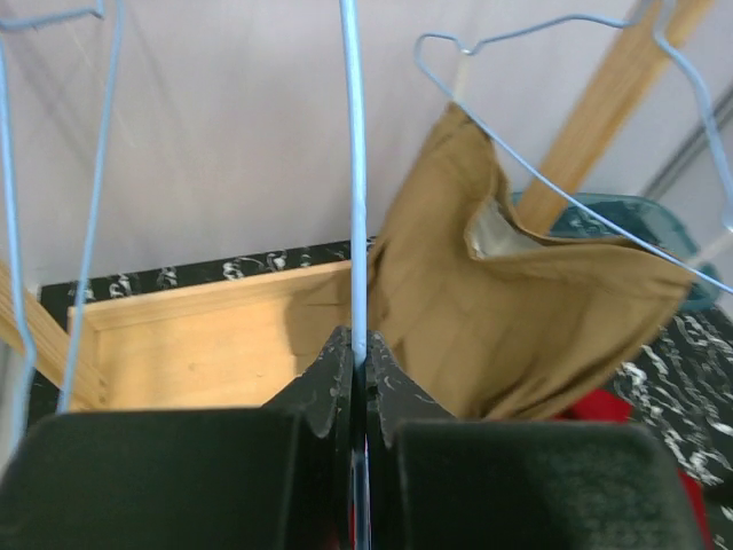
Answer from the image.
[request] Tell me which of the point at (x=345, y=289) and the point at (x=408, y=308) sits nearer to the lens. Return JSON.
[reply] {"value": "point at (x=408, y=308)"}
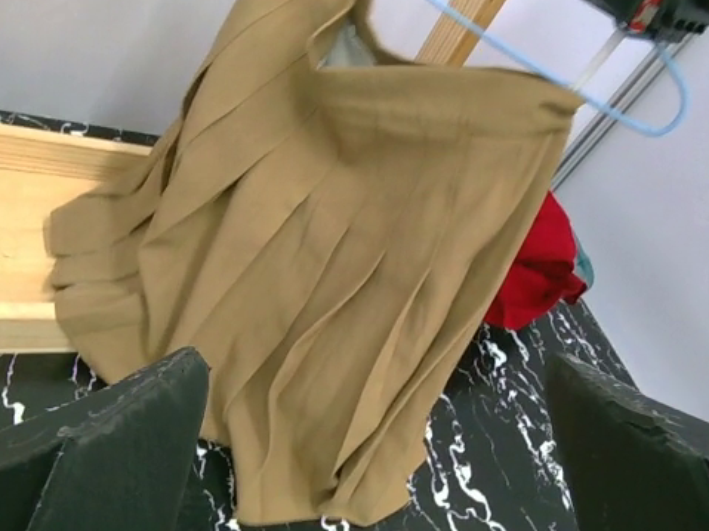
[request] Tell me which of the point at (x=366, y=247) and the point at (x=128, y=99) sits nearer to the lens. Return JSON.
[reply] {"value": "point at (x=366, y=247)"}
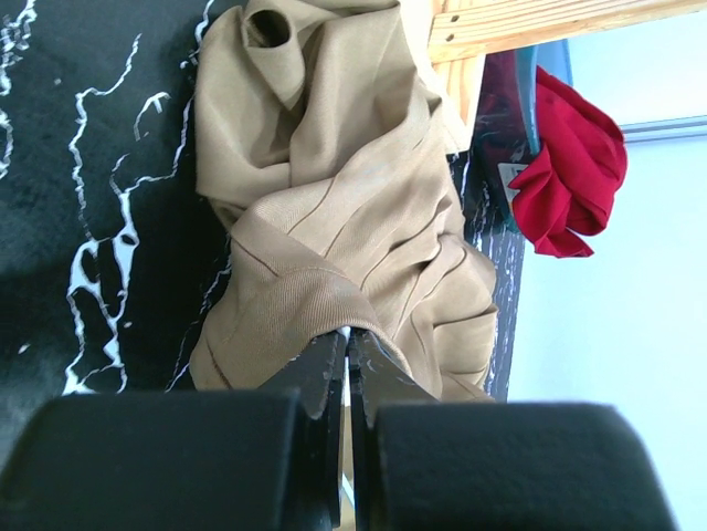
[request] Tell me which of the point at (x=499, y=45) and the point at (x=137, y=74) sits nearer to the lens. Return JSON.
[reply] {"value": "point at (x=137, y=74)"}
